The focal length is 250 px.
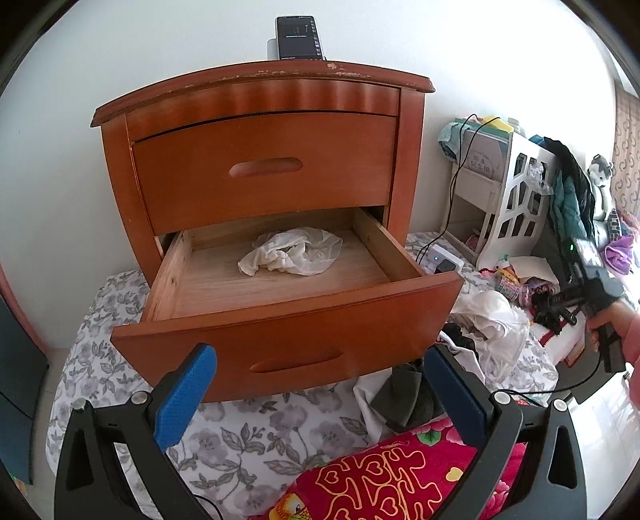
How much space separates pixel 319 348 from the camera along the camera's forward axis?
242mm

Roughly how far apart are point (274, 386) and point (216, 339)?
0.364ft

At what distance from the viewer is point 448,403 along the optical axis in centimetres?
8.0

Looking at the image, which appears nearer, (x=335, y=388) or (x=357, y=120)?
(x=357, y=120)

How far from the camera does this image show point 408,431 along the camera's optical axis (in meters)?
0.272

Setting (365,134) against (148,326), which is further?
(365,134)

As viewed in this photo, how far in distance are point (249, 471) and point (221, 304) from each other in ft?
0.897

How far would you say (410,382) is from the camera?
0.303 meters

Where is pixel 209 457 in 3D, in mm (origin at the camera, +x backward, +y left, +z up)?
(-291, 180, -300)

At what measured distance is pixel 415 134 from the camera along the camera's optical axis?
0.312m

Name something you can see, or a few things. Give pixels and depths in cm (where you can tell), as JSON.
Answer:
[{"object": "phone", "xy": [296, 38]}, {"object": "red patterned cushion", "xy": [400, 476], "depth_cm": 17.9}]

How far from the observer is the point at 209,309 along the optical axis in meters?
0.332

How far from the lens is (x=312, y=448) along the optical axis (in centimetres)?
32.1

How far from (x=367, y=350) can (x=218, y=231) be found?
14.10 inches

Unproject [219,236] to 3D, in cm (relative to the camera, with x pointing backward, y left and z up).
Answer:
(-45.7, 20.0, 7.7)

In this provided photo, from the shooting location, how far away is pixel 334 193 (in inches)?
13.79

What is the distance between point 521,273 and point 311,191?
2.438 feet
